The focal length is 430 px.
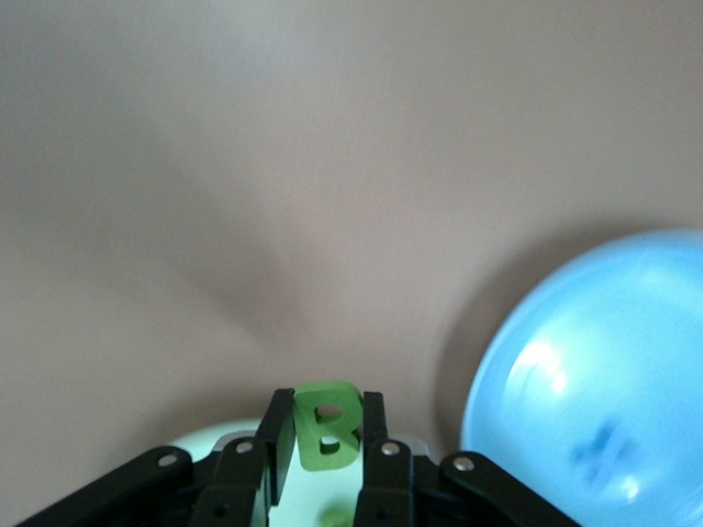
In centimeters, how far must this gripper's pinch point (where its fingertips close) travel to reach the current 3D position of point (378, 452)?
5.2

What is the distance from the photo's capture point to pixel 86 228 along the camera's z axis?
21.3 centimetres

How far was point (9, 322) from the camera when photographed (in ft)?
0.71

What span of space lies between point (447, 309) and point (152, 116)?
179 millimetres

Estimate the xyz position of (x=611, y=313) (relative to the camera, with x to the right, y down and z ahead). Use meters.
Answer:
(0.139, 0.025, 0.229)

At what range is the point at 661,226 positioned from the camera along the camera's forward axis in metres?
0.23

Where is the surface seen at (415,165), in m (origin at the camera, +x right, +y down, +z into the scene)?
(0.031, -0.053, 0.218)

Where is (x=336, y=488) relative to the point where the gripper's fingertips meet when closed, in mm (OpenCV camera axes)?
(0, 60, 70)

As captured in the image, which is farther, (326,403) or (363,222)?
(363,222)

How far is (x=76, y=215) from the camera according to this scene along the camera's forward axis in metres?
0.21

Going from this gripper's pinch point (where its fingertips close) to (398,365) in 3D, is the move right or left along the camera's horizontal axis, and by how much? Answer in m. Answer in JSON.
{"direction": "right", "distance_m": 0.034}

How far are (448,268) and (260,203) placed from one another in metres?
0.10

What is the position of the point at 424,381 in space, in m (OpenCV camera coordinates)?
(0.039, 0.063, 0.238)

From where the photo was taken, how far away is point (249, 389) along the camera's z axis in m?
0.23

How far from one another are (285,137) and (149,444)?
18.2 centimetres

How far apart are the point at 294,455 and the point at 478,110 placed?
20.0 cm

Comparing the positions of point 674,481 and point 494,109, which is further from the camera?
point 674,481

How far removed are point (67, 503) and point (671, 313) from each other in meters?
0.27

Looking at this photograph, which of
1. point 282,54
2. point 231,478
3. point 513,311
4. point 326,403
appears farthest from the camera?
point 513,311

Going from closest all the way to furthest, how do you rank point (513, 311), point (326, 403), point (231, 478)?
point (231, 478) < point (326, 403) < point (513, 311)

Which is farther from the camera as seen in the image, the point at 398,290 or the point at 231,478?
the point at 398,290

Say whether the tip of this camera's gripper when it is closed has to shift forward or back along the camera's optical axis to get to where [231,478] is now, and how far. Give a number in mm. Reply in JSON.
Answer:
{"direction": "back", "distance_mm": 61}

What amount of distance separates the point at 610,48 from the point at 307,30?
15.3 cm

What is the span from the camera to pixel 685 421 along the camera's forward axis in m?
0.24

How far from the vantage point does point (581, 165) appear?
22.4cm

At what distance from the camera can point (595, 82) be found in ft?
0.71

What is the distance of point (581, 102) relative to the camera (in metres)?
0.22
